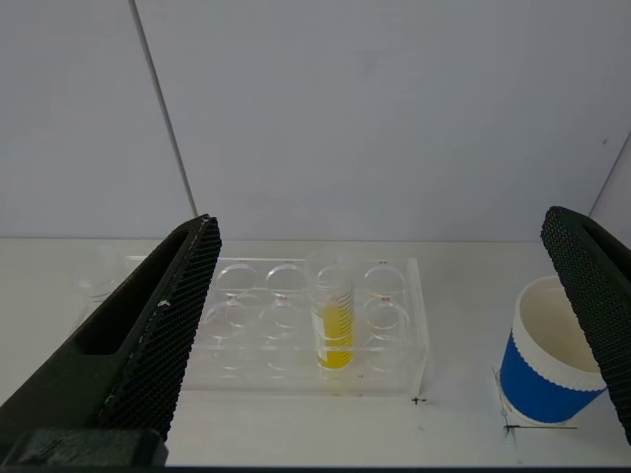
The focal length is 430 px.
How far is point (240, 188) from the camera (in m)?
0.411
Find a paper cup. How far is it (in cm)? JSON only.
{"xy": [551, 378], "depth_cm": 26.1}
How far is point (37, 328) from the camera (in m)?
0.370
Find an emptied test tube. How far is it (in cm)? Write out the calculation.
Pixel: (337, 276)
Endpoints: (311, 308), (353, 308)
Apparent span = 353 - 311 = 42 px
True span ≈ 2.6 cm
Distance = focal length · true span / apparent span = 430 · 2.6 / 42 = 26.6 cm
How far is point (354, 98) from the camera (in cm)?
34.9
